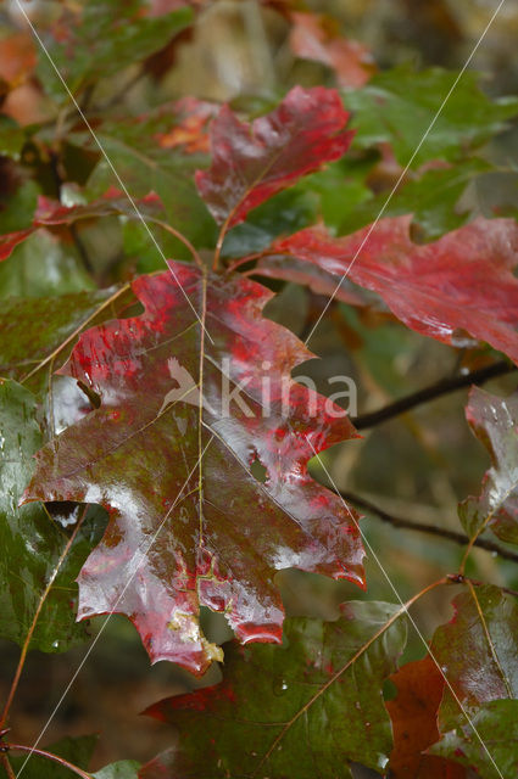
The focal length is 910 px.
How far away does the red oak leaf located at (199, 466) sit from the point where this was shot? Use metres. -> That's 0.340 m.
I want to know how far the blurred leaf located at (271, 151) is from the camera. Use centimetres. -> 40.6 cm, roughly.
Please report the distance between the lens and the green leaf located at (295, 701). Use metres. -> It's about 0.358 m away.
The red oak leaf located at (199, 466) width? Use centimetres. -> About 11.9 cm, judging by the image.
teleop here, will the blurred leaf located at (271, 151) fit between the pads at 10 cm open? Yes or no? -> yes
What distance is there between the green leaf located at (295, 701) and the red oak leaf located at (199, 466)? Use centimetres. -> 10.2 cm or so.
